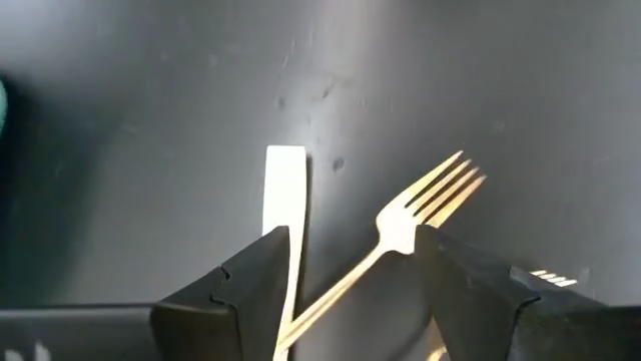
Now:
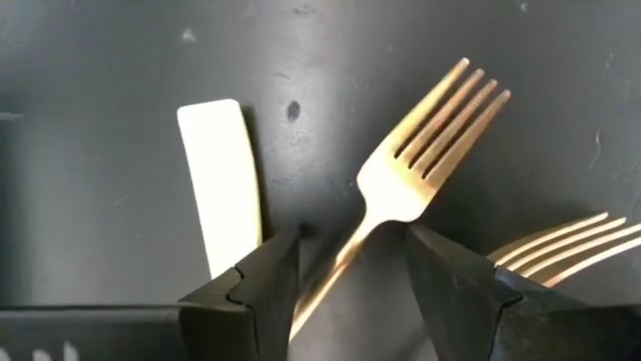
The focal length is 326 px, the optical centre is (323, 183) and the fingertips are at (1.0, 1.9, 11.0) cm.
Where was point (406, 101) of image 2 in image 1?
[418, 170]
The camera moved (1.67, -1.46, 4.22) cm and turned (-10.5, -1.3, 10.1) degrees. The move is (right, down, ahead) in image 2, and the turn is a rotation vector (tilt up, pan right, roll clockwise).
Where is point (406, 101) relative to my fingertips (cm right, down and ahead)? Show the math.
In image 1: (418, 170)
Lens distortion: small
With the camera's turn undone = (418, 170) rotated by (10.5, 1.3, -10.1) degrees = (420, 91)
Disparity in x = 420 - 406 = 14 px
Pixels from centre = 420 - 323 = 97 px
Depth = (focal length * move right - pixels from centre * move ahead) / disparity = (326 * 1.67 - 97 * 4.22) / 14 = (544.42 - 409.34) / 14 = 135.08 / 14 = 9.6 cm
Right of the camera = (x - centre x) * depth / focal length = (406 - 323) * 9.6 / 326 = 2.4 cm
Down from the camera = (y - centre y) * depth / focal length = (101 - 183) * 9.6 / 326 = -2.4 cm
Offset = (right, down, depth) - fingertips = (2.4, -2.4, 9.6) - (1.0, 1.9, 11.0) = (1.4, -4.3, -1.4) cm
Would closing now pinch that exact spot? no
